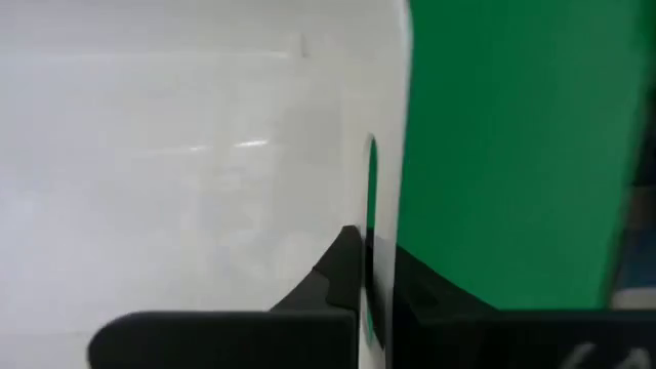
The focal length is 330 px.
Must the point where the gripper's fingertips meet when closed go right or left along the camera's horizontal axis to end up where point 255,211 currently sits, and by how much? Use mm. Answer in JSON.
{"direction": "left", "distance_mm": 46}

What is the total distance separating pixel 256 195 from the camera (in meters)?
0.16

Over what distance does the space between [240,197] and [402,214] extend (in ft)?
0.26

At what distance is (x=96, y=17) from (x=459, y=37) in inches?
6.16

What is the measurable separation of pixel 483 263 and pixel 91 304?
0.638 feet

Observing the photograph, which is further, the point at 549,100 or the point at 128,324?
the point at 549,100

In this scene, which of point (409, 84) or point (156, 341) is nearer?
point (156, 341)

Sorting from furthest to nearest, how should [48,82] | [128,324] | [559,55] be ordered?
1. [559,55]
2. [48,82]
3. [128,324]

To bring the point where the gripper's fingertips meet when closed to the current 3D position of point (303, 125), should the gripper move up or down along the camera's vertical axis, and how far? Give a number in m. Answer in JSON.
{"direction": "up", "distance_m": 0.048}

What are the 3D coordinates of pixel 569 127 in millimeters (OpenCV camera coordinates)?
(123, -31, 169)

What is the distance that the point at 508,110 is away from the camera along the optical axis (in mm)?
163

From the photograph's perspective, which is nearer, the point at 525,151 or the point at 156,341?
the point at 156,341

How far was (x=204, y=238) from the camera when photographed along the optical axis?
0.16 m

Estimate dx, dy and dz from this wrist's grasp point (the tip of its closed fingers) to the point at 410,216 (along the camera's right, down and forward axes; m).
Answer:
(0.030, -0.005, 0.056)

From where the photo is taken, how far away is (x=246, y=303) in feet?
0.54

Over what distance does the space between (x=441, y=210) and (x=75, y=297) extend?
0.18 meters

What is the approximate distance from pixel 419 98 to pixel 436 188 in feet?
0.14

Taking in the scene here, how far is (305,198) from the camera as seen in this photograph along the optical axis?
0.16m

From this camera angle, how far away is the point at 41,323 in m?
0.15

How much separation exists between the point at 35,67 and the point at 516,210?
0.23m

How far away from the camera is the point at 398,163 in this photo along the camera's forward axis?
0.16 metres

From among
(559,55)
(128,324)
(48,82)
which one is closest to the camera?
(128,324)

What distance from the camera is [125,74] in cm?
13.9

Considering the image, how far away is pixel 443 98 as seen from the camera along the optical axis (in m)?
0.16

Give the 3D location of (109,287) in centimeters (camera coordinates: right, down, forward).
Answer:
(-10.3, 4.6, 15.2)

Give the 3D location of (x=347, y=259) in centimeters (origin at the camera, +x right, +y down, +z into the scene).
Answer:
(0.4, 1.7, 8.0)

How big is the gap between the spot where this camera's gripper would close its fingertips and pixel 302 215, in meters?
0.06
